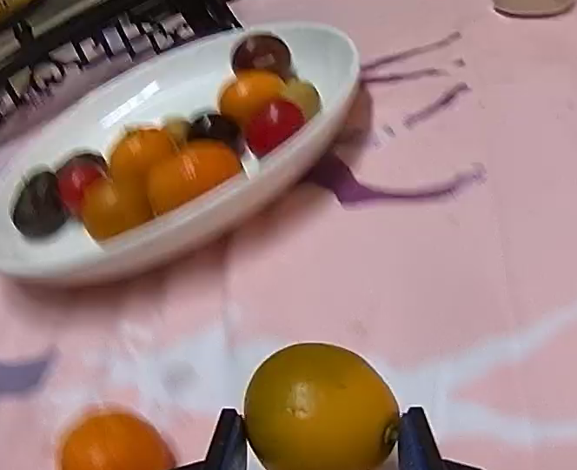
Input: I want to know how far the point at column 441, row 113 is from the camera.
Output: 27.3 centimeters
Input: Which object lies further away from the lens, the point at column 252, row 94 or the point at column 570, row 278?
Output: the point at column 252, row 94
Input: Tell me whether the point at column 392, row 249 is closer to the camera than the point at column 69, row 220. True or false?
Output: true
Input: Let me know whether the point at column 425, row 128 is farther from the camera than 60 centimeters. True or false?
Output: false
Input: How far apart are the point at column 69, row 220 and the point at column 441, row 113 in real space, point to point?
Output: 22.5 centimeters
Input: depth from camera for the point at column 463, row 291
Output: 18.3 centimeters
